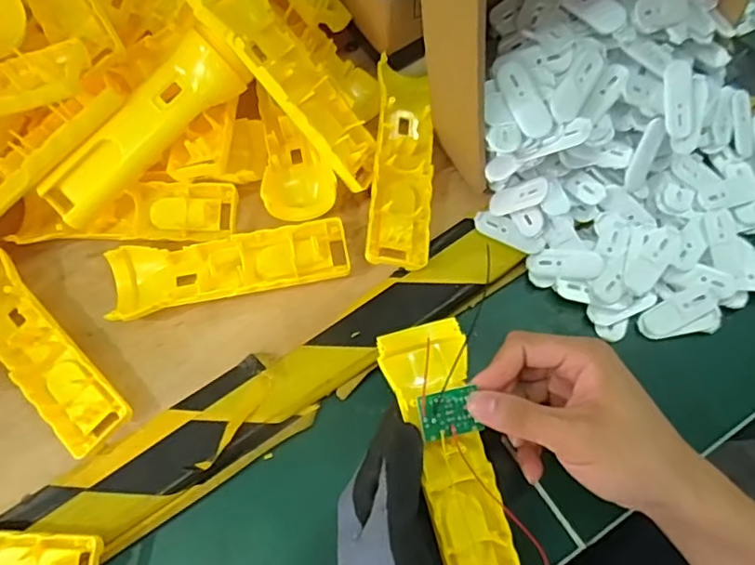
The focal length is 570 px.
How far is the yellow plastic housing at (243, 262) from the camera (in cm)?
38.9
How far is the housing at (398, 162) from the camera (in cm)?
40.7
